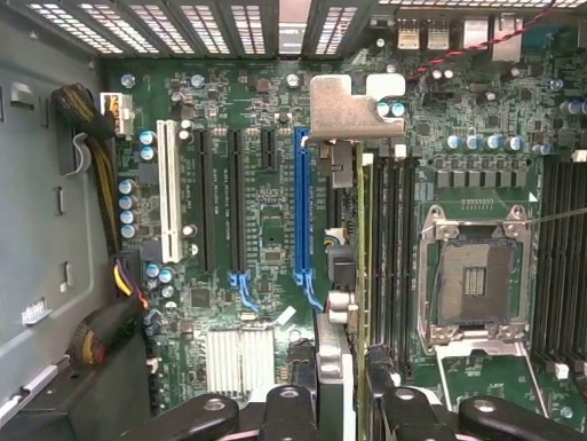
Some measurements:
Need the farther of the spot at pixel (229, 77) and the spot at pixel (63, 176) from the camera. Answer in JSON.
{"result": "spot at pixel (229, 77)"}
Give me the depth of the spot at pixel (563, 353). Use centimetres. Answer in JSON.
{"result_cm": 30}
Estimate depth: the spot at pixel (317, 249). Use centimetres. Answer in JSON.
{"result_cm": 29}
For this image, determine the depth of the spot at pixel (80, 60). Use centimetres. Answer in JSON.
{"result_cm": 25}
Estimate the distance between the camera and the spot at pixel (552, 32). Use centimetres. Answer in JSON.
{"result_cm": 27}
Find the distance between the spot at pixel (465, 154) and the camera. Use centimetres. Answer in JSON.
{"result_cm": 29}
